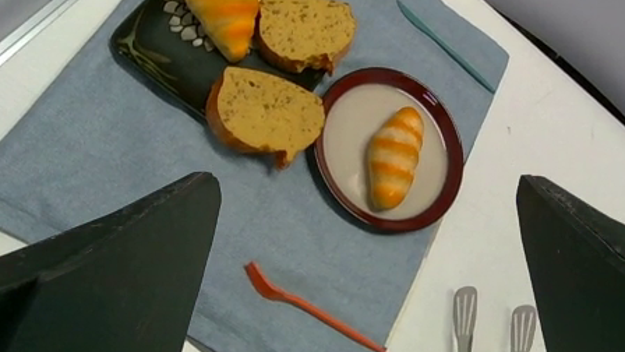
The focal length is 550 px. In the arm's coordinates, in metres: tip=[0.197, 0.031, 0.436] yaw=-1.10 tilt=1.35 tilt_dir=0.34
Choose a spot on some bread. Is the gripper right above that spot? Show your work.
Bread: at (261, 112)
Going straight down, the gripper lands at: (139, 310)
Offset right in the image ≈ 0.076 m
Offset up in the image ≈ 0.193 m
Image right, in the arm's axes = (cos(yaw), sin(yaw)) = (cos(-1.10), sin(-1.10)) = (0.454, -0.891)
Image up, in the arm's axes = (-sin(yaw), cos(yaw)) = (0.891, 0.454)
Move = offset right * image right + offset up * image up = 0.076 * (0.454, -0.891) + 0.193 * (0.891, 0.454) = (0.206, 0.020) m
Goal = tip + move = (0.197, 0.031) + (0.206, 0.020) = (0.403, 0.051) m
Length of the move = sqrt(0.206^2 + 0.020^2) = 0.207 m
Lined up (within 0.02 m)? 0.207 >= 0.02, so no
